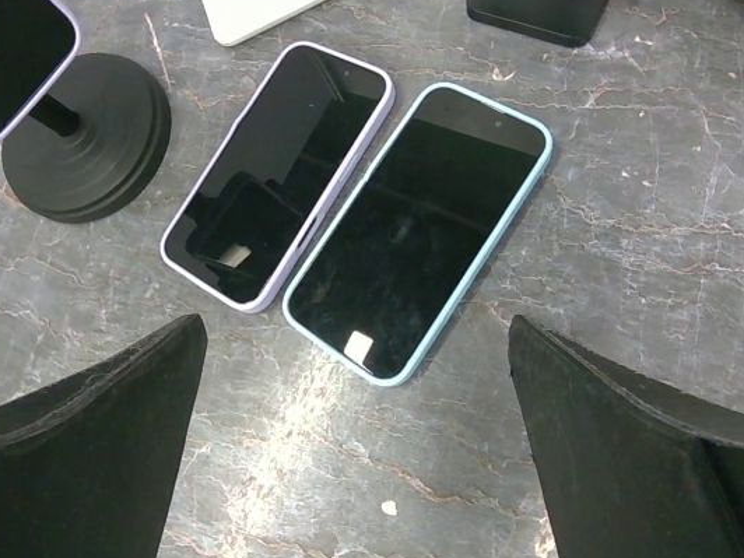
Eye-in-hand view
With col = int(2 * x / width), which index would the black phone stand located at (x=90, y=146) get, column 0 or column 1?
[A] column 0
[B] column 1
A
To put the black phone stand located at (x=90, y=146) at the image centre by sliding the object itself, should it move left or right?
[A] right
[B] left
A
